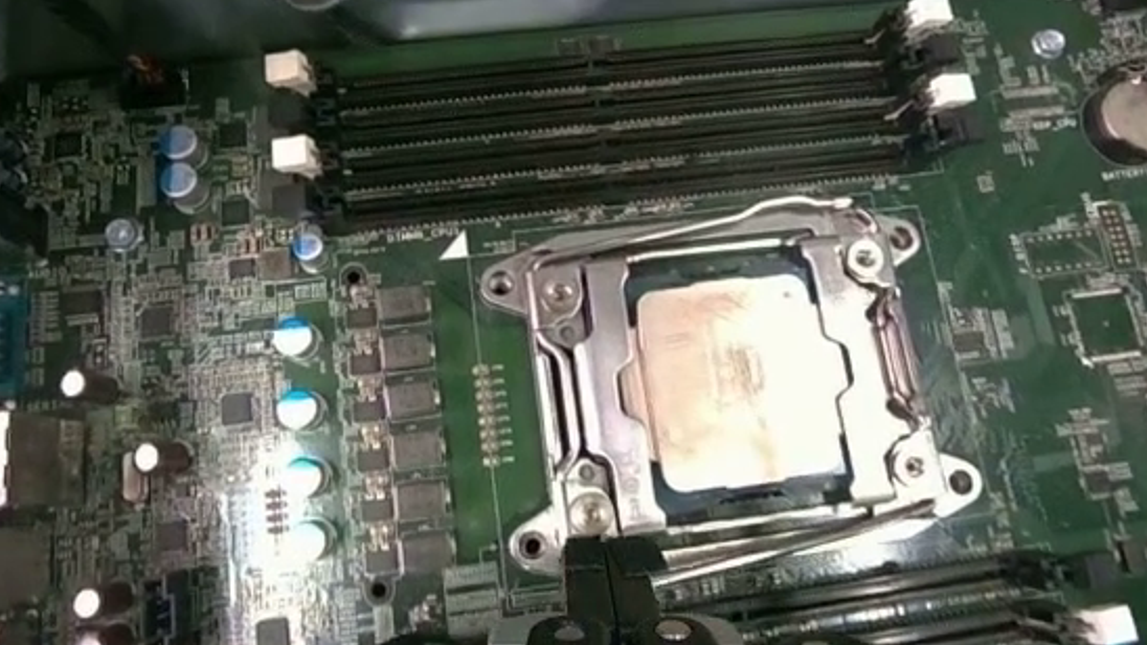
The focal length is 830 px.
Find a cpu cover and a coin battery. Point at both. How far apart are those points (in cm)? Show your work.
Cpu cover: pixel (601, 375), depth ≈ 17.6 cm
Coin battery: pixel (1129, 118), depth ≈ 20.0 cm
Offset across the image ≈ 14.3 cm
Depth offset = 20.0 - 17.6 = 2.4 cm
Straight-line distance = √(offset across the image² + depth offset²) = √(14.3² + 2.4²) = 14.5 cm
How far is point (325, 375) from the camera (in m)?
0.179
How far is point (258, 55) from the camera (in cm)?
19.9
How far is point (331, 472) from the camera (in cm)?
17.4
